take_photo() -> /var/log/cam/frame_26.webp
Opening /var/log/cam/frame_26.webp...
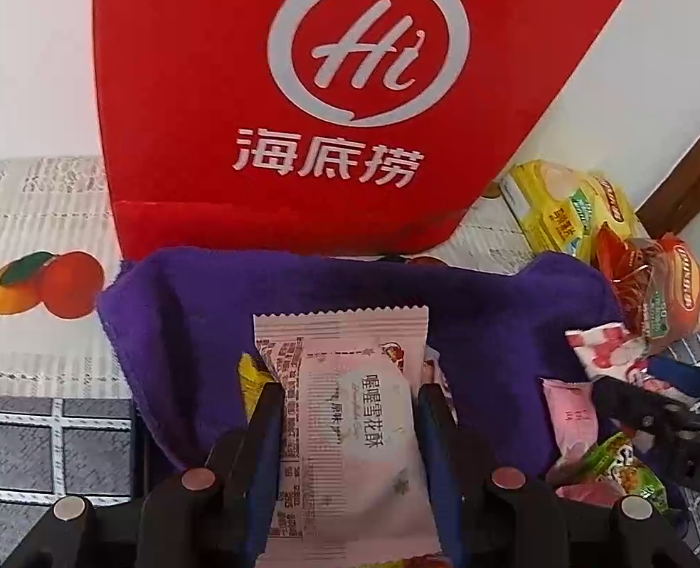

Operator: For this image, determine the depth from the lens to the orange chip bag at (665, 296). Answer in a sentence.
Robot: The orange chip bag at (665, 296) appears at a camera distance of 31.9 cm.
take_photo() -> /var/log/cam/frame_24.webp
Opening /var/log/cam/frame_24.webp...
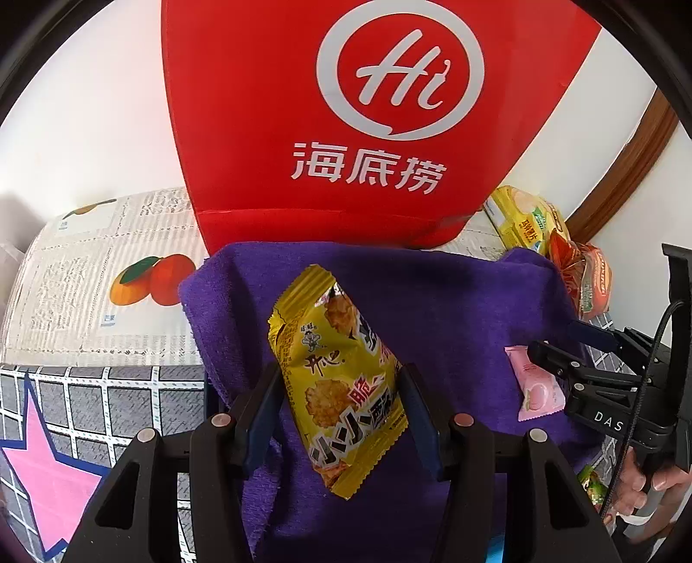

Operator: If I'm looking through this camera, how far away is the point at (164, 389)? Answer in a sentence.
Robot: Along the camera's viewing axis, the point at (164, 389) is 13.4 cm out.
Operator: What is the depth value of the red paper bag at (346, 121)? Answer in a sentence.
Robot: Looking through the camera, the red paper bag at (346, 121) is about 11.3 cm away.
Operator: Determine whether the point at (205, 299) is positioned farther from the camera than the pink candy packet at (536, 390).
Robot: Nope.
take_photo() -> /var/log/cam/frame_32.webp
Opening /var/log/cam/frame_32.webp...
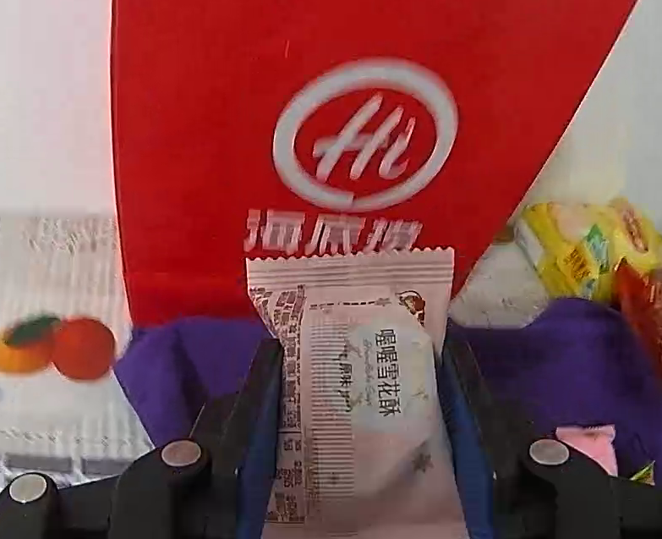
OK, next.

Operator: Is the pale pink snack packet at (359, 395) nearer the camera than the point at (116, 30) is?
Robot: Yep.
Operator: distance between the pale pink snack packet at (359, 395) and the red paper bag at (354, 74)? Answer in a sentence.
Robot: The distance of the pale pink snack packet at (359, 395) from the red paper bag at (354, 74) is about 13.9 cm.
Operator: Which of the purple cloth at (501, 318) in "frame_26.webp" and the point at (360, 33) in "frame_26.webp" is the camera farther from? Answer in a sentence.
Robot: Of the purple cloth at (501, 318) in "frame_26.webp" and the point at (360, 33) in "frame_26.webp", the camera is farther from the purple cloth at (501, 318) in "frame_26.webp".
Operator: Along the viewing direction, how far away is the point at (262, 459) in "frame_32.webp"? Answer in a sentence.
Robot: The estimated depth of the point at (262, 459) in "frame_32.webp" from the camera is 9.0 cm.
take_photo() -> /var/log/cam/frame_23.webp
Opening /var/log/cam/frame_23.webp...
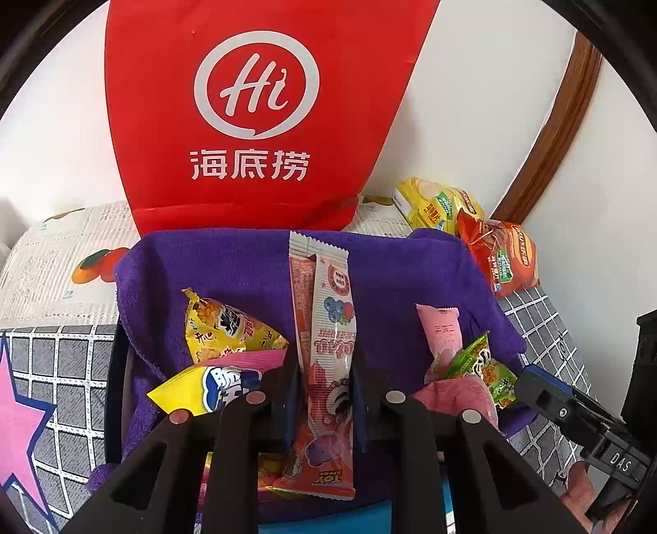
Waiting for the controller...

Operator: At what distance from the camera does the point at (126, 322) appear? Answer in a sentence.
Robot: Seen from the camera, the point at (126, 322) lies at a depth of 12.8 cm.
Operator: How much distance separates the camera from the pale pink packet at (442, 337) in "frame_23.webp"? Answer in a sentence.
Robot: The pale pink packet at (442, 337) in "frame_23.webp" lies at roughly 19.0 cm from the camera.
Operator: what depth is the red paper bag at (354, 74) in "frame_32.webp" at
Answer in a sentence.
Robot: The estimated depth of the red paper bag at (354, 74) in "frame_32.webp" from the camera is 19.9 cm.
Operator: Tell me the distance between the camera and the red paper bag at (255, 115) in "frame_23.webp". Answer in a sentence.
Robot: The camera's distance to the red paper bag at (255, 115) in "frame_23.webp" comes out to 14.0 cm.
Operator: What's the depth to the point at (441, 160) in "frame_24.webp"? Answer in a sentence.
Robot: The camera sees the point at (441, 160) in "frame_24.webp" at a depth of 14.0 cm.
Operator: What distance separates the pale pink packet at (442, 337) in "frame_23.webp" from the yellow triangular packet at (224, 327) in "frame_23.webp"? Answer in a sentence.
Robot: The distance of the pale pink packet at (442, 337) in "frame_23.webp" from the yellow triangular packet at (224, 327) in "frame_23.webp" is about 16.5 cm.
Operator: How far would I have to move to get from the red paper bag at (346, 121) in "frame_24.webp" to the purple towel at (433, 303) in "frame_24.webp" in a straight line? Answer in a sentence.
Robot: Taking depth into account, the red paper bag at (346, 121) in "frame_24.webp" and the purple towel at (433, 303) in "frame_24.webp" are 14.6 cm apart.
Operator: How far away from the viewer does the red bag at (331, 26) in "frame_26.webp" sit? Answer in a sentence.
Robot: The depth of the red bag at (331, 26) in "frame_26.webp" is 14.7 cm.
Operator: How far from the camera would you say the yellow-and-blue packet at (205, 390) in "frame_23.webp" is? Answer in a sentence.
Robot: Measured from the camera, the yellow-and-blue packet at (205, 390) in "frame_23.webp" is 9.8 cm away.
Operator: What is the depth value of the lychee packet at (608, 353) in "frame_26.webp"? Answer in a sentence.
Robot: The distance from the camera to the lychee packet at (608, 353) in "frame_26.webp" is 19.4 cm.
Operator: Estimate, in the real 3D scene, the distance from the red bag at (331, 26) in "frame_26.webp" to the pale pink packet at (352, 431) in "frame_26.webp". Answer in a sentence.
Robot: Measured in 3D, the distance from the red bag at (331, 26) in "frame_26.webp" to the pale pink packet at (352, 431) in "frame_26.webp" is 14.3 cm.
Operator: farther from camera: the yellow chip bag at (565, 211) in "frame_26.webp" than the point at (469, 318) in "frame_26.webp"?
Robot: Yep.
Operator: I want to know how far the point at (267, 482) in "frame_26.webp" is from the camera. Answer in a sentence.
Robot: In camera coordinates, the point at (267, 482) in "frame_26.webp" has a depth of 8.7 cm.
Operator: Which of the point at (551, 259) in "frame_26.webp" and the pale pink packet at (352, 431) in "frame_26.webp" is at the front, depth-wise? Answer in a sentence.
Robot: Of the point at (551, 259) in "frame_26.webp" and the pale pink packet at (352, 431) in "frame_26.webp", the one in front from the camera's view is the pale pink packet at (352, 431) in "frame_26.webp".
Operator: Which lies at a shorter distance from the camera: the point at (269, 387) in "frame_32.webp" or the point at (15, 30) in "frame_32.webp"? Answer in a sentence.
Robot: Between the point at (269, 387) in "frame_32.webp" and the point at (15, 30) in "frame_32.webp", the one more in the foreground is the point at (269, 387) in "frame_32.webp".
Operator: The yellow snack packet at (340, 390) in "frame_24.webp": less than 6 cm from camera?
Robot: Nope.
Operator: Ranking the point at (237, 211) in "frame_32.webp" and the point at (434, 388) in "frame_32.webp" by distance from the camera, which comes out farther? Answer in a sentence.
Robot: In terms of distance to the camera, between the point at (237, 211) in "frame_32.webp" and the point at (434, 388) in "frame_32.webp" the larger belongs to the point at (237, 211) in "frame_32.webp".
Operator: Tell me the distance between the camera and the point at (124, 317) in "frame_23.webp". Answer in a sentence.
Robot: The depth of the point at (124, 317) in "frame_23.webp" is 12.9 cm.
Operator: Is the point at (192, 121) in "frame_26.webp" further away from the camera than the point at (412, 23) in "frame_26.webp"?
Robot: Yep.
